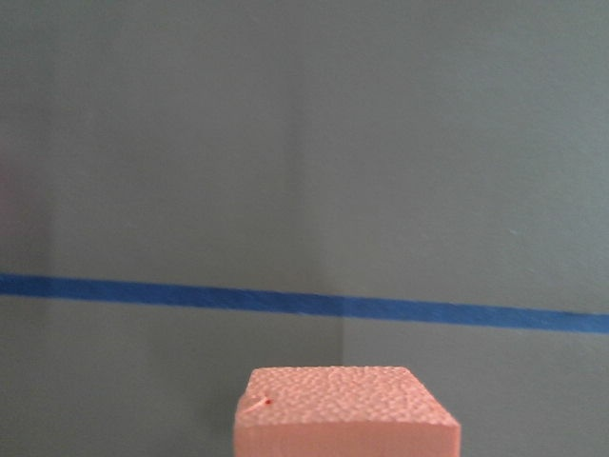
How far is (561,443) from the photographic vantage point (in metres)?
0.212

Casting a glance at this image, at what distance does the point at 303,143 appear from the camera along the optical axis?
0.686 ft

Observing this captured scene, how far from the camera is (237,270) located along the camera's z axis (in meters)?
0.207

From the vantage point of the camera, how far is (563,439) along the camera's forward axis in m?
0.212

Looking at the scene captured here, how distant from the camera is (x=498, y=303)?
8.37 inches

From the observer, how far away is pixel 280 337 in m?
0.207

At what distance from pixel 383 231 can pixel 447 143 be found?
0.053 metres

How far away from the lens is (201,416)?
0.204m

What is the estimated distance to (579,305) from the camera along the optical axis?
0.215m

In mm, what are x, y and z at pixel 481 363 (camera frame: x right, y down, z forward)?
(85, 64, 211)

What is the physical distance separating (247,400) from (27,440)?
137mm

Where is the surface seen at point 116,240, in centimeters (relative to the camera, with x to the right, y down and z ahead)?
(-8.7, 0.5, 20.4)

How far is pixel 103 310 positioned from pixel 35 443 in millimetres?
67

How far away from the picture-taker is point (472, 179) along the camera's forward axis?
213 mm

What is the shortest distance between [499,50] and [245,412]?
0.656 feet

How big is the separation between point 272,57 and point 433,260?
123 mm

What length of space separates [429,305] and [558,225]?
7.5cm

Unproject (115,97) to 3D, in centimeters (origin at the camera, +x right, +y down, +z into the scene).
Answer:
(-8.8, -6.2, 20.6)
